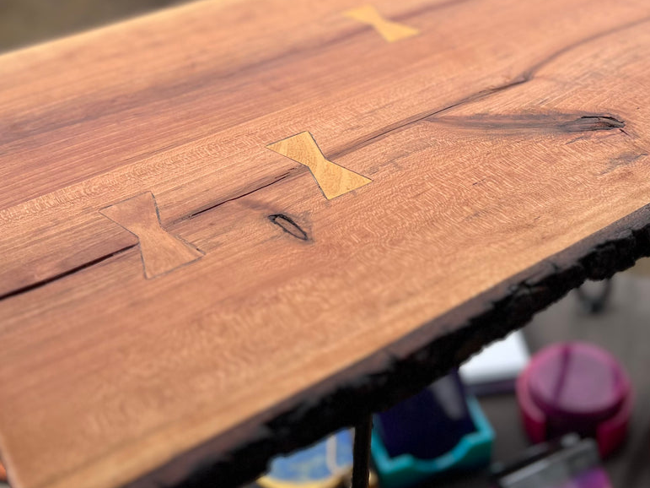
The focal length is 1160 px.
Input: For the round pink container seen at 575,394 and the point at 588,238, whose distance to the camera is larger?
Output: the round pink container seen at 575,394
Input: Depth estimate for the teal plastic bin, please. (in cm)
Output: 101.0 centimetres
Input: What's the depth of the point at 515,183 in this frame in cm?
Output: 74.1 centimetres
Input: Okay, the point at 299,77 versus the point at 393,225: which one's closer to the camera?
Output: the point at 393,225
Input: What's the spatial distance between the teal plastic bin seen at 442,464 and the round pink container seen at 575,394 in cm?
Output: 14.2 centimetres
Input: How far apart are the point at 515,183 and the point at 299,77 in real space, point to point in cm?
Output: 20.0 centimetres
